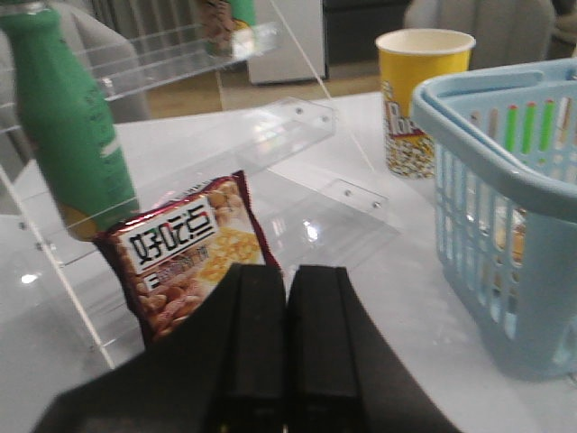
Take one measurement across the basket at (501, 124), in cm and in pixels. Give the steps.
Physical span ≈ 26.0 cm
Opposite edges: (494, 69), (494, 358)
Span in the image = 358 − 69 = 289 px
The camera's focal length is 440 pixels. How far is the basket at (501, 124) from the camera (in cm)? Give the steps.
Distance from the camera = focal length × physical span / span in the image = 440 × 26.0 / 289 = 39.6 cm
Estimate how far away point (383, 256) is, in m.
0.49
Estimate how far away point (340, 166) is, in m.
0.68
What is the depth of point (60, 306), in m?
0.46
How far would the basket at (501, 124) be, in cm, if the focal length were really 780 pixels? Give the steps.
Distance from the camera = focal length × physical span / span in the image = 780 × 26.0 / 289 = 70.2 cm
